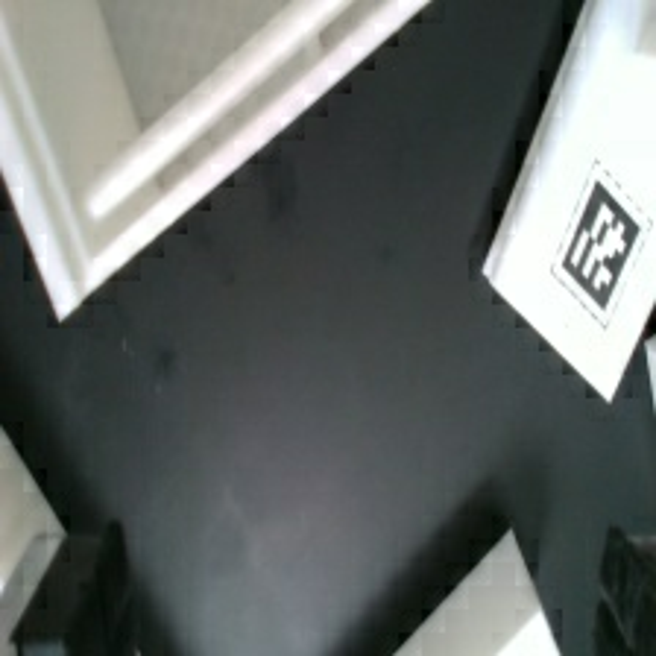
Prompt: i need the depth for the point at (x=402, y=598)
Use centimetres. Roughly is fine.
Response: Maybe 20 centimetres.

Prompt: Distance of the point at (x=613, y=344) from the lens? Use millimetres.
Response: 170 millimetres or so.

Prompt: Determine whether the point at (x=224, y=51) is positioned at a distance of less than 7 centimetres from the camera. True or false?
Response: False

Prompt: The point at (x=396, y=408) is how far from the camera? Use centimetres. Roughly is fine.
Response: Close to 19 centimetres.

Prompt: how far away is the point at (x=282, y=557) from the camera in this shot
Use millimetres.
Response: Looks like 198 millimetres.

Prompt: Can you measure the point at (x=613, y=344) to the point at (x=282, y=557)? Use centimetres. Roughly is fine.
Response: Around 14 centimetres.

